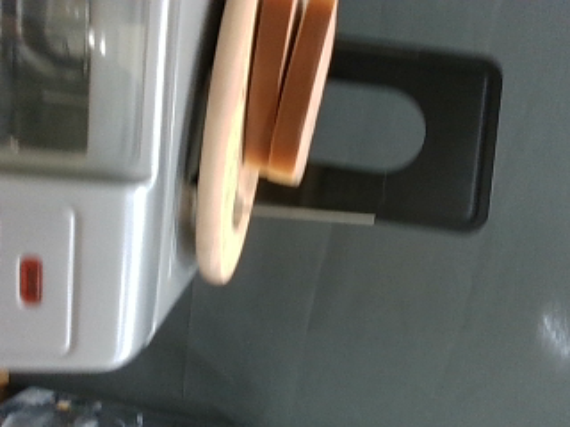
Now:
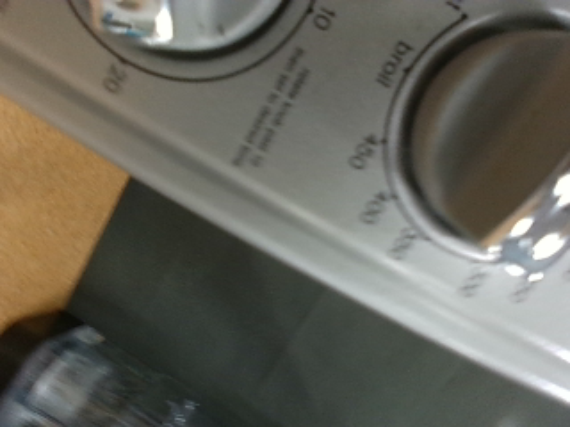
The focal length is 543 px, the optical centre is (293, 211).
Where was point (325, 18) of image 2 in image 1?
out of view
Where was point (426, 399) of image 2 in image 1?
[305, 346]
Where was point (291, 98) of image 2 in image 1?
out of view
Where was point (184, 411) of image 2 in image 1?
out of view
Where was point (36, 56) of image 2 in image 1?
out of view
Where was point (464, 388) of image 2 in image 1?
[325, 327]
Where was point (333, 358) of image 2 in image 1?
[226, 343]
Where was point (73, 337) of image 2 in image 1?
[20, 406]
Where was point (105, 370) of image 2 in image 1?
[50, 422]
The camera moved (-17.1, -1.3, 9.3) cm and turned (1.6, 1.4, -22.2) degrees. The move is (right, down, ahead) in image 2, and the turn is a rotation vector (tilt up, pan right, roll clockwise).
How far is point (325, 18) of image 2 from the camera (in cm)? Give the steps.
In image 1: out of view, so can't triangulate
Depth ≈ 8.5 cm
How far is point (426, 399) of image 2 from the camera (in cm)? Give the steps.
In image 1: (305, 346)
Lens distortion: small
With the camera's turn undone = (305, 346) rotated by (-1.6, -1.4, 22.2) degrees = (237, 354)
Disparity in x = 237 - 426 = -189 px
Pixels from centre = 237 - 293 = -56 px
Depth = (focal length * move right - pixels from centre * move ahead) / disparity = (543 * (-17.1) - (-56) * 9.3) / (-189) = (-9285.3 - (-520.8)) / (-189) = -8764.5 / (-189) = 46.4 cm
